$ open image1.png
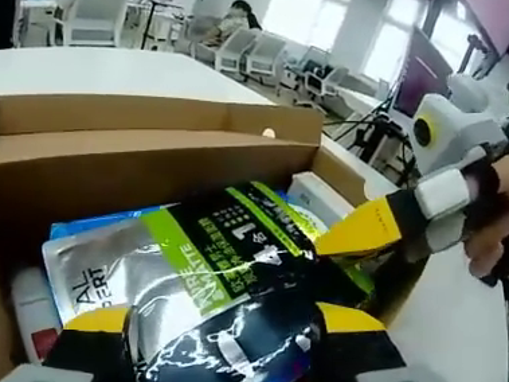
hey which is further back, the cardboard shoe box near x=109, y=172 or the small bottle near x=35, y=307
the cardboard shoe box
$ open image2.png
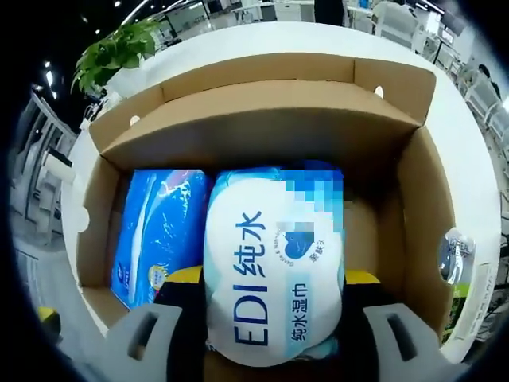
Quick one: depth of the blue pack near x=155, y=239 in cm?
about 9.9 centimetres
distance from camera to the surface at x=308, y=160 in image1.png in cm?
about 27.9 centimetres
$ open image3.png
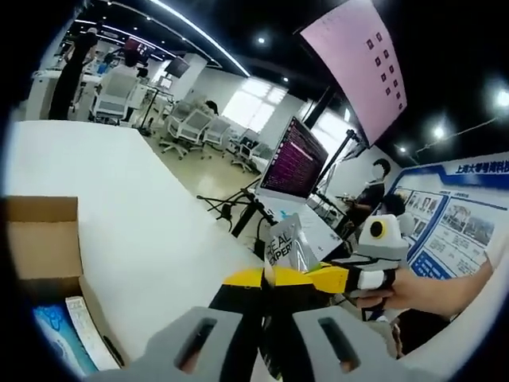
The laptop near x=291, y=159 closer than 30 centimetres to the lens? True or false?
false
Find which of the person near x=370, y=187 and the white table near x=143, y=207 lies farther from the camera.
the person
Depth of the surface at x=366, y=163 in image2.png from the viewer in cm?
about 10.3 centimetres
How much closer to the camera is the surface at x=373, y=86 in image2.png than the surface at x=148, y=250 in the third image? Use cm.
12.6 centimetres
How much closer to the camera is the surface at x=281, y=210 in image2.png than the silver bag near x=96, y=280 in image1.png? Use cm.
2.8 centimetres
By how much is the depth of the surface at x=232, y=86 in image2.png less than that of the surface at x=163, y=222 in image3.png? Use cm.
14.8 centimetres
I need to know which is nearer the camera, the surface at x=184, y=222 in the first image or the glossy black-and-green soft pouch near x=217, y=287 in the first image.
the glossy black-and-green soft pouch near x=217, y=287 in the first image
